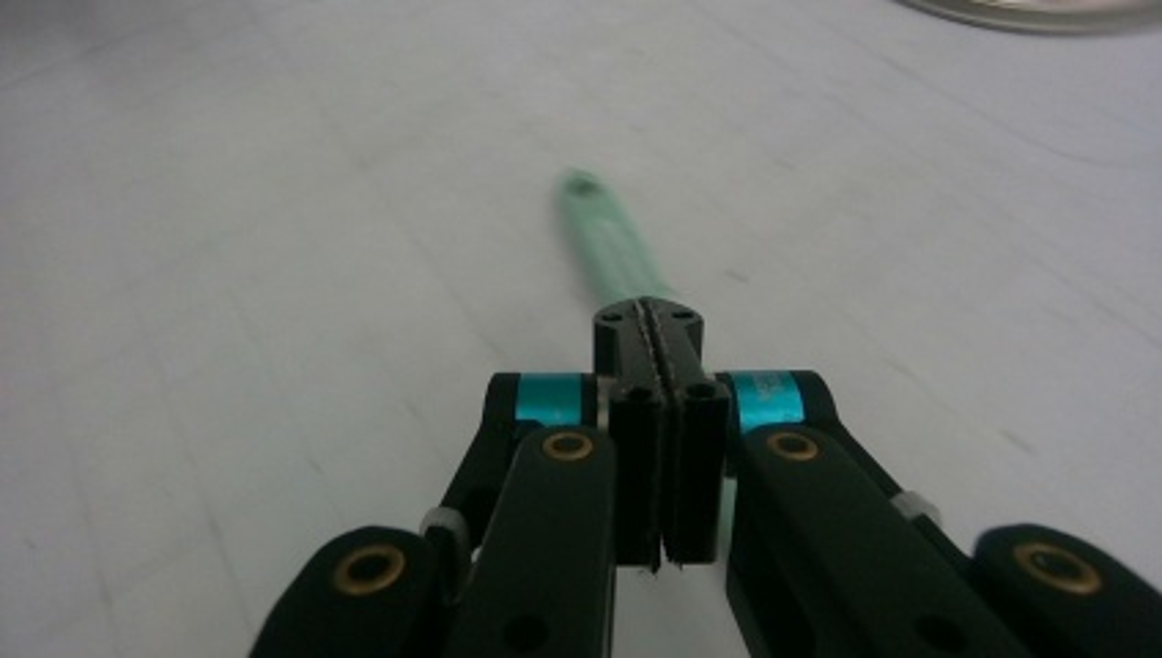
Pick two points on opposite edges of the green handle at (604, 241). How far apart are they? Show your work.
Real size ≈ 1.8 cm
Opposite edges: (576, 256), (634, 227)
Size in the image = √((634 - 576)² + (256 - 227)²) = 65 px
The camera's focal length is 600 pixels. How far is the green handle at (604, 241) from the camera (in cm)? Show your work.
Distance = focal length × real size / size in the image = 600 × 1.8 / 65 = 16.6 cm
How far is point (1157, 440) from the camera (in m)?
0.118
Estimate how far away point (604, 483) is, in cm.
6.4
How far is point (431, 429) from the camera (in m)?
0.133
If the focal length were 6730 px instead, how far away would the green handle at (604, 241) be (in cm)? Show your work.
Distance = focal length × real size / size in the image = 6730 × 1.8 / 65 = 186.4 cm
